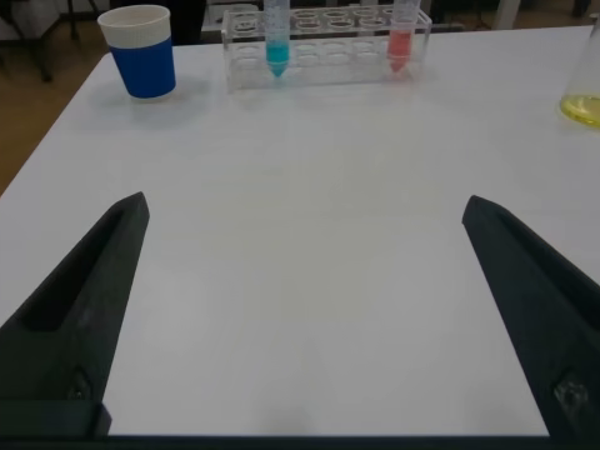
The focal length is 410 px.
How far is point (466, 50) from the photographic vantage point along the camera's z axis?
0.58m

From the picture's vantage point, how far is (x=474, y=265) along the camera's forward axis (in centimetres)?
29.8

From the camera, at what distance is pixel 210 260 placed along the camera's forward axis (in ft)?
0.98

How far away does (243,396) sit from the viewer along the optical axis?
0.23 metres

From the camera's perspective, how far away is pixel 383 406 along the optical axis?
225 millimetres

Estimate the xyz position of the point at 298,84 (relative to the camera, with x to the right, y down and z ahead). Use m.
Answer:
(-0.003, -0.177, 0.508)

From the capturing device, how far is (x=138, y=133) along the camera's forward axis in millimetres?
426

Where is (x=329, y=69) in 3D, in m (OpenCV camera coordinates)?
(0.036, -0.193, 0.503)

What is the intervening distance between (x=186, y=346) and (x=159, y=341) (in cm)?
1.9

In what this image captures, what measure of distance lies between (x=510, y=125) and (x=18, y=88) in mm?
2548

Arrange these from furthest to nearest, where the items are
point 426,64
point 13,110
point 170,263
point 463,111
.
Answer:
point 13,110
point 426,64
point 463,111
point 170,263

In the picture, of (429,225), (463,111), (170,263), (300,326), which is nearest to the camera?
(300,326)

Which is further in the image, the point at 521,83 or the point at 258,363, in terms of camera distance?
the point at 521,83

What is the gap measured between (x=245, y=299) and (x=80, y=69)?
8.435 feet

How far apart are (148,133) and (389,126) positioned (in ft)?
0.85

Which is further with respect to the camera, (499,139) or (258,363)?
(499,139)

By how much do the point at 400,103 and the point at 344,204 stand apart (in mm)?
194

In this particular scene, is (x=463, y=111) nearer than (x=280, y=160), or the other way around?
(x=280, y=160)

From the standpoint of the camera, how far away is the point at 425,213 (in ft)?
1.11

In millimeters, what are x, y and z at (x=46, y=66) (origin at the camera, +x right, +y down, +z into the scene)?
(-1533, -958, 2329)

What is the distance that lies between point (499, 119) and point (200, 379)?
1.316 ft

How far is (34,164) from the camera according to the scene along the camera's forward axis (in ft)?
1.26

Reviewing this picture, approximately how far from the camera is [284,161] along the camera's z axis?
38.8cm
